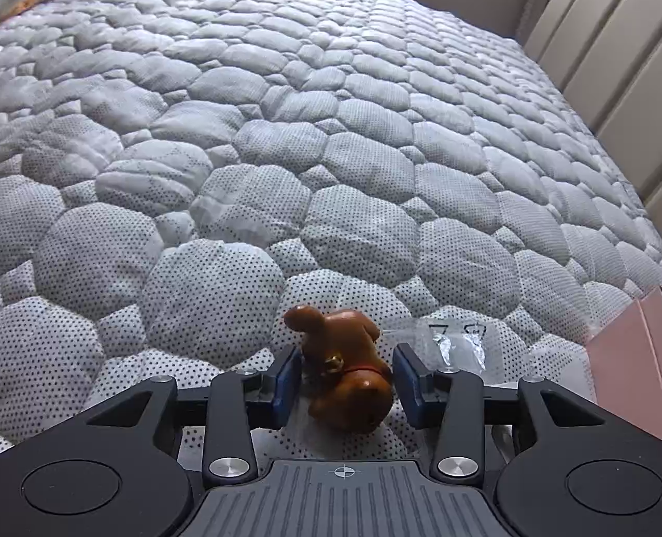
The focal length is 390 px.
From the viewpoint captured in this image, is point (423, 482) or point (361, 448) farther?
point (361, 448)

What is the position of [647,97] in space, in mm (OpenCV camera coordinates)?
(471, -255, 389)

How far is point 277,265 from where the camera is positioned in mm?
200

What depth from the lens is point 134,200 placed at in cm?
20.7

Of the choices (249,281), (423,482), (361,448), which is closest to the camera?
(423,482)

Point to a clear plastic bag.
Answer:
(455,343)

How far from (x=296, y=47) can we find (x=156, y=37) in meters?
0.174

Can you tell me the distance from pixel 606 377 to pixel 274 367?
0.199 m

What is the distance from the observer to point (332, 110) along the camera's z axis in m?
0.322

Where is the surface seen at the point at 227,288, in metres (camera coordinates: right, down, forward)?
(-0.050, 0.010, 0.185)

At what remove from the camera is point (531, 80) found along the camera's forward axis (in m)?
0.616

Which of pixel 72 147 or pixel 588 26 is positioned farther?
pixel 588 26

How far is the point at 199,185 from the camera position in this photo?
22.8 cm

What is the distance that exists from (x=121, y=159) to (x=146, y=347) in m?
0.143

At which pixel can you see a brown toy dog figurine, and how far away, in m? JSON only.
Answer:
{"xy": [347, 369], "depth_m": 0.137}

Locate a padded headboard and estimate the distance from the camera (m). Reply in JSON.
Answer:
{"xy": [653, 100], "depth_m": 0.377}

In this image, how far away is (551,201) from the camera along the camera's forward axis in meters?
0.325

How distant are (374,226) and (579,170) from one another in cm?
33.0

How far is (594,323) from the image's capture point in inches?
8.98

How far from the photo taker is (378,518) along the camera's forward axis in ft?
0.168
